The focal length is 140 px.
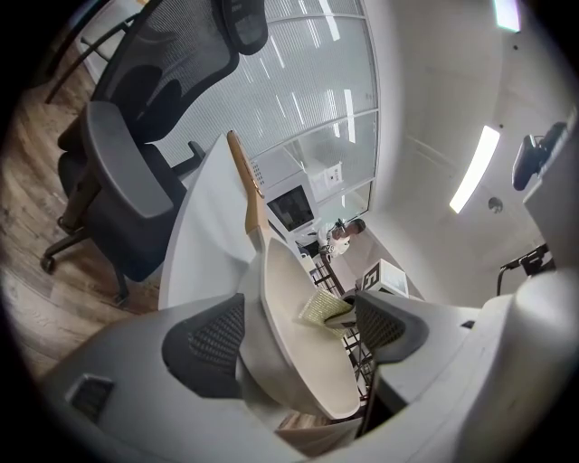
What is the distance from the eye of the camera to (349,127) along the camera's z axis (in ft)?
4.444

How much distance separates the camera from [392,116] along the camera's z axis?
1359 mm

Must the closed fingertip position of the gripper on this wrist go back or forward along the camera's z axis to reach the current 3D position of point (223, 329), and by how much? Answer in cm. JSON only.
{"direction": "back", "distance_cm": 5.2}

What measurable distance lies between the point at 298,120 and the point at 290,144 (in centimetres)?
25.1

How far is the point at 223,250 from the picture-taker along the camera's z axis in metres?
0.222

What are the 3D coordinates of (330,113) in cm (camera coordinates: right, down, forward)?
(34.2, -119.9, 117.3)

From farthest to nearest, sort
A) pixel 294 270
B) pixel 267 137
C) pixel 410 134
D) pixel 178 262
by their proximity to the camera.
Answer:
pixel 410 134 > pixel 267 137 > pixel 294 270 > pixel 178 262

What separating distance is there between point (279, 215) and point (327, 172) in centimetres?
139.1

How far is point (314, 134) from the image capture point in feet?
4.280

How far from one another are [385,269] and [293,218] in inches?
20.46

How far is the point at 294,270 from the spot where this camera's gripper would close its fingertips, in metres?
0.228

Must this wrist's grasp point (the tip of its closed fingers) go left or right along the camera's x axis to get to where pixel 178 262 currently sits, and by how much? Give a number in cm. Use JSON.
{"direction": "left", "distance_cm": 14.3}

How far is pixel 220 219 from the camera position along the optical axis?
260 mm

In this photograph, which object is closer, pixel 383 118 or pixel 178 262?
pixel 178 262

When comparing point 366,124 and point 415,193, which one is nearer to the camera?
point 366,124

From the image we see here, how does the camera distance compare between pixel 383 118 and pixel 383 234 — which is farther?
pixel 383 234

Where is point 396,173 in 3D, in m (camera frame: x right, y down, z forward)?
(1.953, -1.071, 2.262)

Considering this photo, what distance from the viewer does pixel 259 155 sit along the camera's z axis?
50.10 inches

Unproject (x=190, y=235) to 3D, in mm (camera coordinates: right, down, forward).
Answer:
(-149, 12, 160)

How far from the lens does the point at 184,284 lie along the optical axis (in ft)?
0.382

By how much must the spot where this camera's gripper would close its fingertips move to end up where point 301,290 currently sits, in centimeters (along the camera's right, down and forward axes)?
(0.2, 11.2, 22.5)

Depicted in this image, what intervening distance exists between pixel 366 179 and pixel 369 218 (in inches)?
45.81

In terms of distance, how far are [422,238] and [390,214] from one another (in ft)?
2.969

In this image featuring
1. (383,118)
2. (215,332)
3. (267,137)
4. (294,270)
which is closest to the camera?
(215,332)

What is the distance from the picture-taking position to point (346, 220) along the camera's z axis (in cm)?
294.5

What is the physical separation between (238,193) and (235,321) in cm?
44.9

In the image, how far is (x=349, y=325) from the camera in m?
0.247
